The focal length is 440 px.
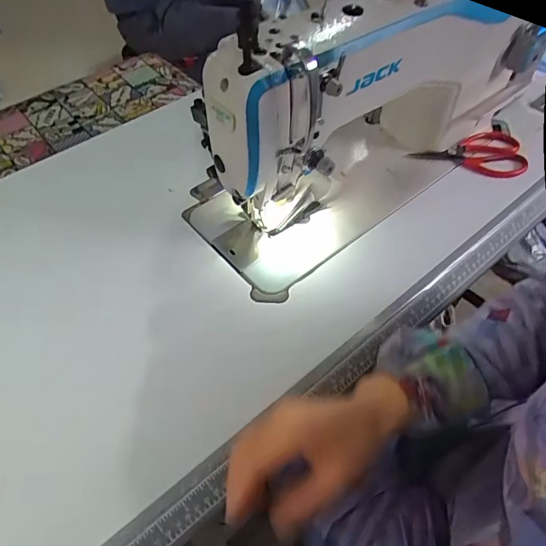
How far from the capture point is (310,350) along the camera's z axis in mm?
570

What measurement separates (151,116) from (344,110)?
395 mm

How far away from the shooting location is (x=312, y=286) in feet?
1.740

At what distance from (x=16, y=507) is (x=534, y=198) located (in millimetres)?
743

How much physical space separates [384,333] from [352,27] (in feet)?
0.995

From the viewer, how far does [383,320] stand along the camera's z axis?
486 mm

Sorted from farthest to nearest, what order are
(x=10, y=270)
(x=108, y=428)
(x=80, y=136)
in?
(x=80, y=136), (x=108, y=428), (x=10, y=270)

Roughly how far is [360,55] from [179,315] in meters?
0.338

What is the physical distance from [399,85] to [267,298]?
0.271 m

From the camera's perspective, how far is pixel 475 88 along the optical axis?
0.570 meters

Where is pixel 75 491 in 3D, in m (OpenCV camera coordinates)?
(-0.234, 0.259, 0.524)

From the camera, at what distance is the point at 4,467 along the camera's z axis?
0.498 metres

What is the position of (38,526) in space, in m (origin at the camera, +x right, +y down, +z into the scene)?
(-0.266, 0.288, 0.504)

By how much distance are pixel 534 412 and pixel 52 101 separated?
812 millimetres

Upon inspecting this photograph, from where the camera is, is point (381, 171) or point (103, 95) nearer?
point (381, 171)

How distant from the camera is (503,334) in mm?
411

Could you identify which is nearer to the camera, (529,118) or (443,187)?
(443,187)

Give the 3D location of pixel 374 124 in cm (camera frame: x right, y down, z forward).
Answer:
(15.3, -22.5, 67.0)

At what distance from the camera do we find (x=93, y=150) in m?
0.677

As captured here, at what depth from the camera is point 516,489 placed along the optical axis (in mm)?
339

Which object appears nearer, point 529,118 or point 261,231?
point 261,231

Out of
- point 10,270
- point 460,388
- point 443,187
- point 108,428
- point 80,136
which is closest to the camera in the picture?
point 460,388

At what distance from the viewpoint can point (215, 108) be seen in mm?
393
